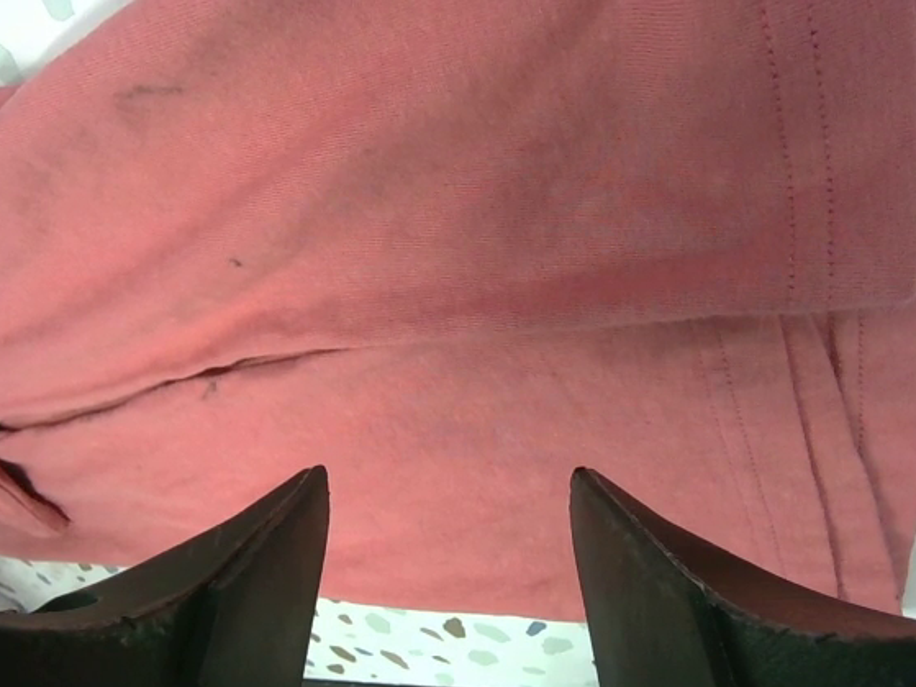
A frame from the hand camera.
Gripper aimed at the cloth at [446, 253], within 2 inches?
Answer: yes
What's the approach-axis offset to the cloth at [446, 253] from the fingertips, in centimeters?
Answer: 5.4 centimeters
